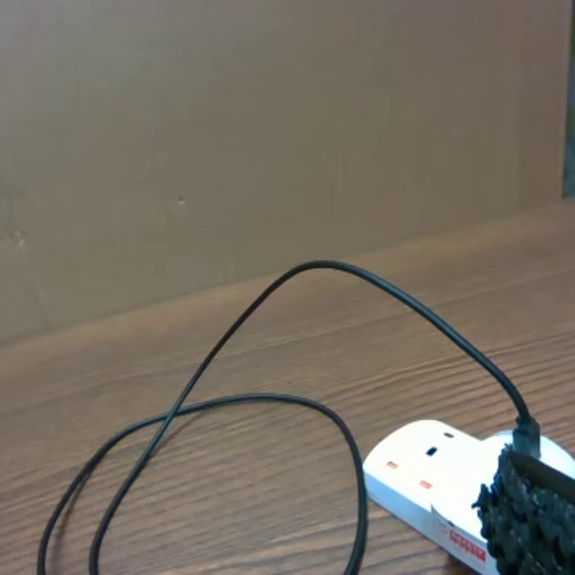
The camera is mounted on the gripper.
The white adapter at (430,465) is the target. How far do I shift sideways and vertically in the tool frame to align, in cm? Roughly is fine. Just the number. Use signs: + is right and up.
[10, -14]
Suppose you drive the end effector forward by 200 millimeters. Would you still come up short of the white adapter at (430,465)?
Nope.
